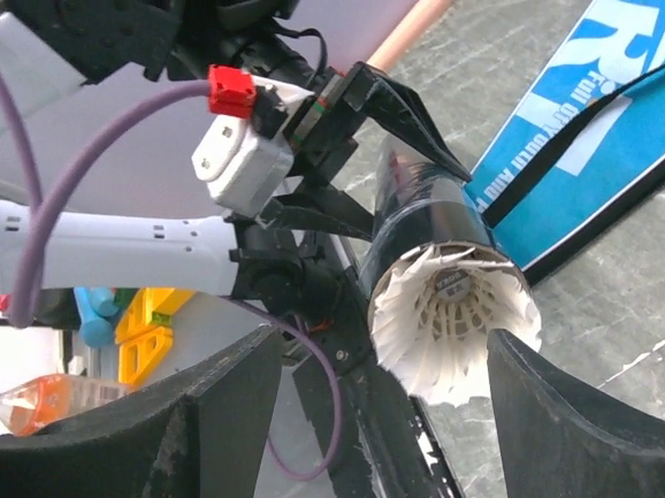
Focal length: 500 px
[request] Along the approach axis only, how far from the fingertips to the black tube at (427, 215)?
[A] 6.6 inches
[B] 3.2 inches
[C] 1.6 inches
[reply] B
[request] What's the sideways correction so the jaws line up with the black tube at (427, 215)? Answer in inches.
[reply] right 0.7 inches
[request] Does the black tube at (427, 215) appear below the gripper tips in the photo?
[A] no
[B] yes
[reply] A
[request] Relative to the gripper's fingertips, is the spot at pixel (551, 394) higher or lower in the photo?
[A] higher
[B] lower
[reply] B
